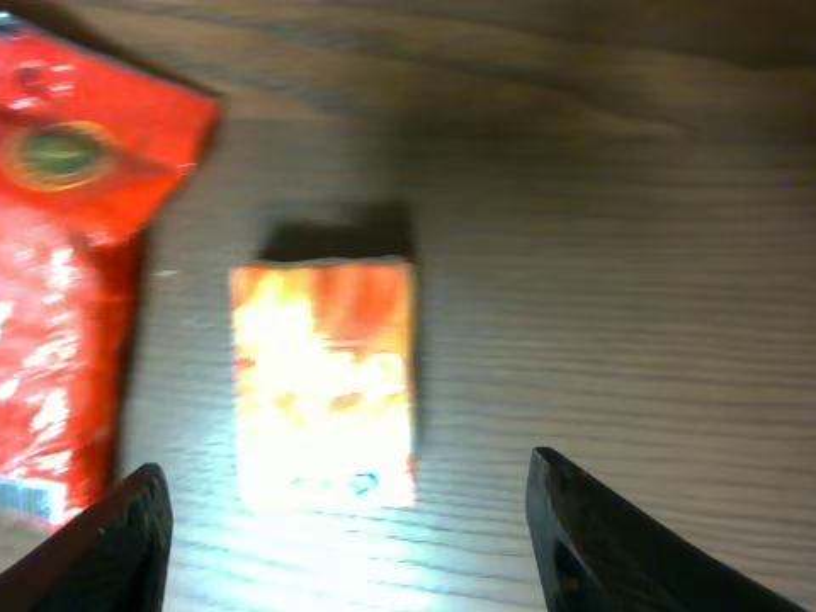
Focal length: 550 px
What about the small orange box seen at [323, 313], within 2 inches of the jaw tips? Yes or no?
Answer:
no
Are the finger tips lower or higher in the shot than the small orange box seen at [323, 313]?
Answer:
lower
